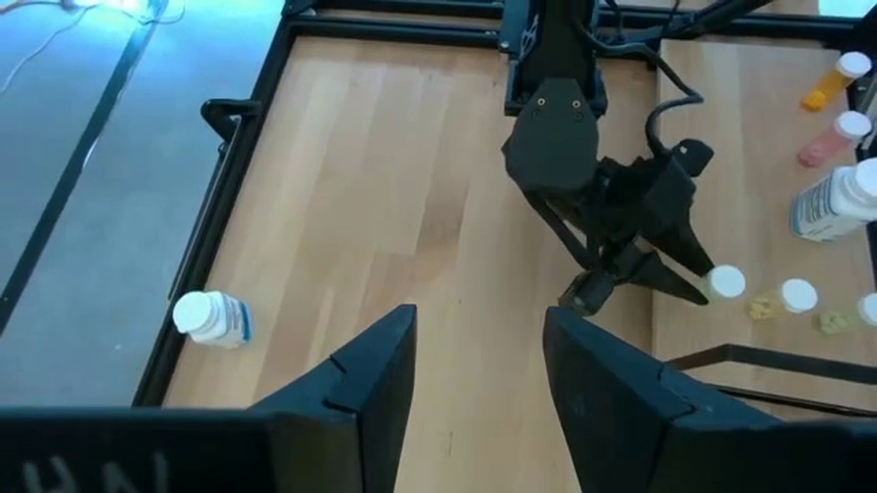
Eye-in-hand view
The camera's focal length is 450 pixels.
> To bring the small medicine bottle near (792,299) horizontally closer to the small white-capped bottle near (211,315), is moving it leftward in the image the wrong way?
no
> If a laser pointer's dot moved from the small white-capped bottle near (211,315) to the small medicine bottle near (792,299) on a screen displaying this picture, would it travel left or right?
right
